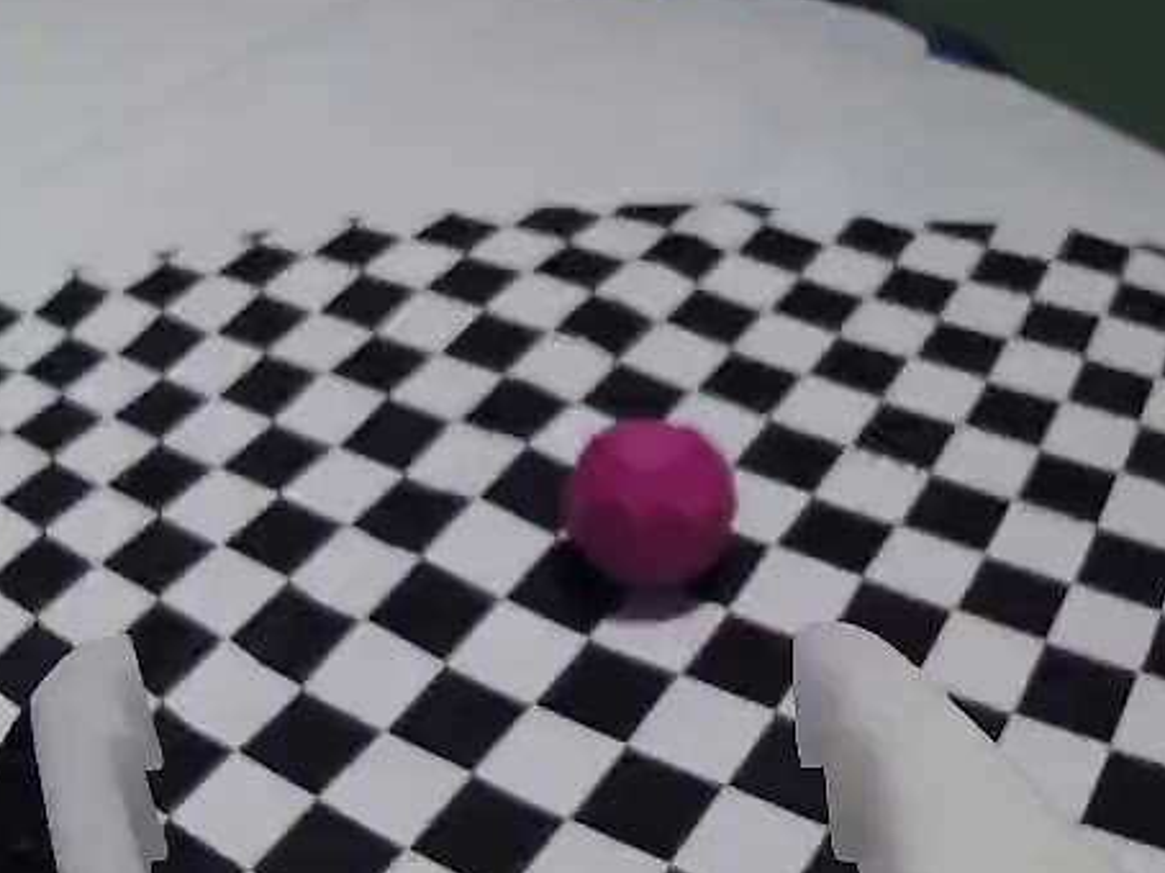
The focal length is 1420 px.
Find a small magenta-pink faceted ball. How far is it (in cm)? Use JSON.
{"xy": [653, 486], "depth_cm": 26.2}
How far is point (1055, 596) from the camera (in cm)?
27.9
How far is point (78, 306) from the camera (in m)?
0.361
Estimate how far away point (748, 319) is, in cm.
35.8
